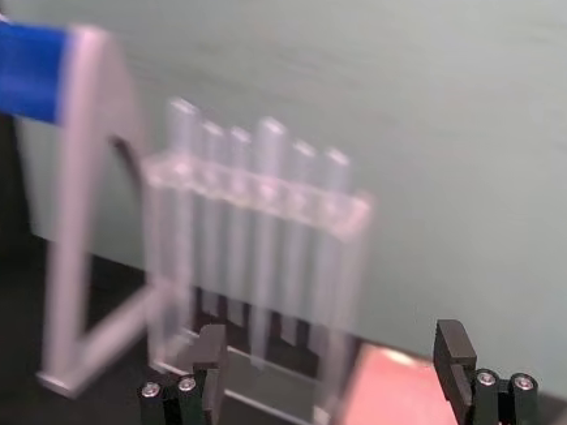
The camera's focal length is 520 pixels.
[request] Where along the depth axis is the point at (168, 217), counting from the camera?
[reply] Approx. 39.1 centimeters
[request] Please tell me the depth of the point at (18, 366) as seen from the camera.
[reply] Approx. 44.2 centimeters
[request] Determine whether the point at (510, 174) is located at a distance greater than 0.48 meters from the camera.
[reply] Yes
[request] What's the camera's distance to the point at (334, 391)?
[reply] Approx. 39.6 centimeters
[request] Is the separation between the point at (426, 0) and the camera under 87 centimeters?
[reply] Yes
